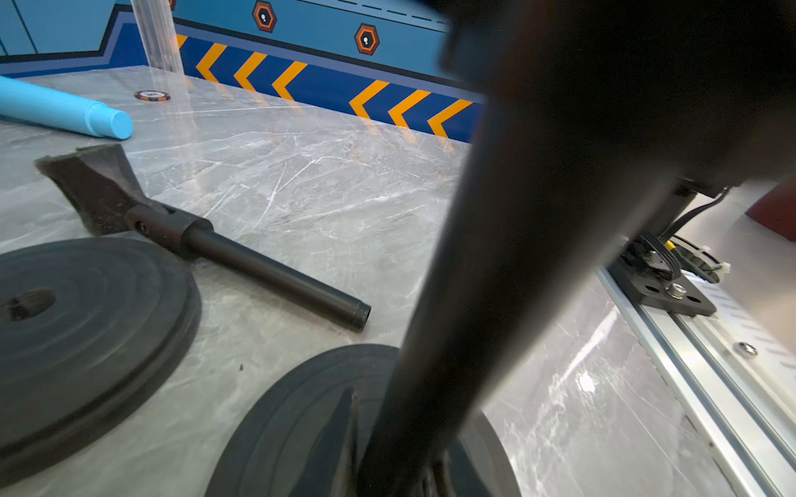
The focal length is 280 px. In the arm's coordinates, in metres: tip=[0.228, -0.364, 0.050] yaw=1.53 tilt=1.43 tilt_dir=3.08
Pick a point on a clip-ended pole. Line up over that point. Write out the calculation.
Clip-ended pole: pixel (266, 268)
Where the gripper would land: (375, 452)
Gap right in the image ~ -0.069 m
Gap up in the image ~ 0.074 m
Image right, in the arm's axes = (cos(yaw), sin(yaw)) = (cos(1.53), sin(1.53)) = (0.041, 0.999)
Image up, in the arm's axes = (-sin(yaw), cos(yaw)) = (-0.999, 0.041)
Move = gap right * image right + gap up * image up = -0.069 * (0.041, 0.999) + 0.074 * (-0.999, 0.041) = (-0.077, -0.066) m
New position = tip + move = (0.228, -0.364) + (-0.077, -0.066) = (0.151, -0.430) m
Distance to move = sqrt((-0.077)**2 + (-0.066)**2) = 0.101 m
Already lined up (within 0.02 m)? 0.101 >= 0.02, so no
